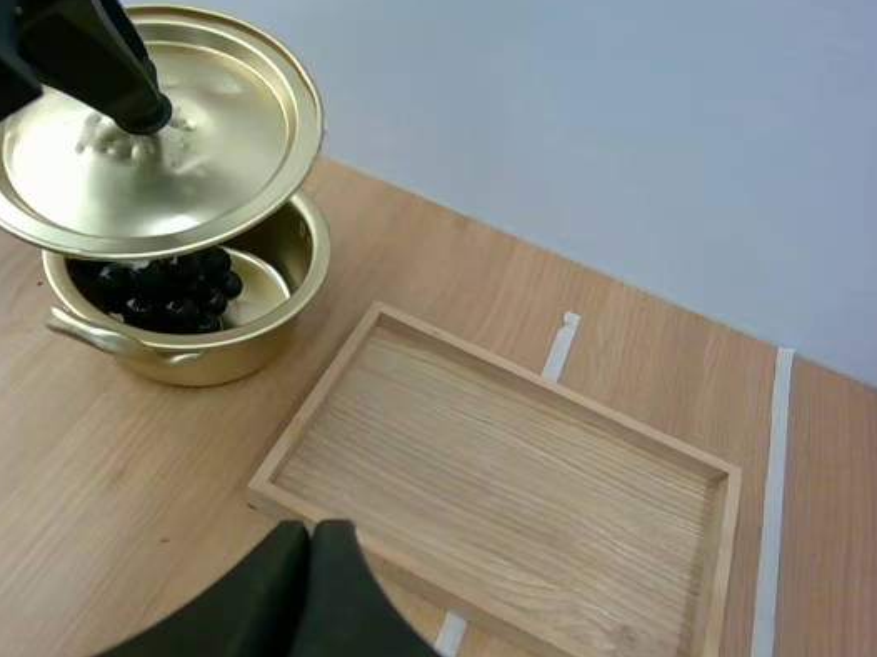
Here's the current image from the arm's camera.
Using depth, how far is the worktop at [52, 501] from the wooden tray at [491, 362]? In millimeters, please.
Around 272 mm

